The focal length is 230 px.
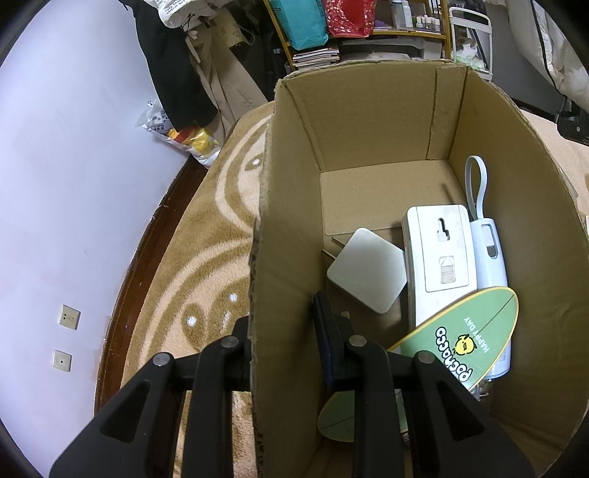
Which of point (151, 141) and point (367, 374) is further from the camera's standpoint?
point (151, 141)

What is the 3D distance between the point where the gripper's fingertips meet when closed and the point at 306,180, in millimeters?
81

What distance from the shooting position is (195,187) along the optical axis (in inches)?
43.22

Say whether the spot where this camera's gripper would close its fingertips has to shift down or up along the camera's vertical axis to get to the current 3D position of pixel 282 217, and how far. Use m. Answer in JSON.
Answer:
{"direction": "up", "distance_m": 0.045}

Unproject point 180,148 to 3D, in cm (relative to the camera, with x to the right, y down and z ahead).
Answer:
(-51.4, -42.7, 90.8)

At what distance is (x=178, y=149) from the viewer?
38.66 inches

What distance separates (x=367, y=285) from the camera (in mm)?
140

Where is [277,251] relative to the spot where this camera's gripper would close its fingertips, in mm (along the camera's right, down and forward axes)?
(-5, -30, -39)

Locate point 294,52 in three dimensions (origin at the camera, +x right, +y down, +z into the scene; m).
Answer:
(0.015, -0.756, 0.686)

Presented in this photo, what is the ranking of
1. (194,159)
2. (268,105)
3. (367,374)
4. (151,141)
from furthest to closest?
1. (194,159)
2. (151,141)
3. (268,105)
4. (367,374)

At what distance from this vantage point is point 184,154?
1.034 metres

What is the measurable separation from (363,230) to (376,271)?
31mm

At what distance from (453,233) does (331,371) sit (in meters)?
0.116

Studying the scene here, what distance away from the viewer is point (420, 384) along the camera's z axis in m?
0.053

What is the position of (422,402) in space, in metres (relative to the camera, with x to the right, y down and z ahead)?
(0.040, 0.049, 0.047)

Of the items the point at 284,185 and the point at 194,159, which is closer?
the point at 284,185

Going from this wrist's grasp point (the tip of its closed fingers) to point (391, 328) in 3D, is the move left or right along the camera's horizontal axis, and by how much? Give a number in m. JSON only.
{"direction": "right", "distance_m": 0.069}

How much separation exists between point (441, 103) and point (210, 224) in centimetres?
27.5

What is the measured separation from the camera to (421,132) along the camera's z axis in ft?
0.515

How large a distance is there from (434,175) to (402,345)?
0.158m

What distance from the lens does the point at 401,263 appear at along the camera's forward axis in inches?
5.49

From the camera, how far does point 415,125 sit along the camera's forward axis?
15.2cm

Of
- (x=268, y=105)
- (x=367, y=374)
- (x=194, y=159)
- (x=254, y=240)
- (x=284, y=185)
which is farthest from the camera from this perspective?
(x=194, y=159)

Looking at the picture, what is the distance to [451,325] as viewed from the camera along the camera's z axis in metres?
0.101

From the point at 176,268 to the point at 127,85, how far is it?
3.195 ft

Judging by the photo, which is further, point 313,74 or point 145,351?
point 145,351

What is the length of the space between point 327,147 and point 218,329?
0.193m
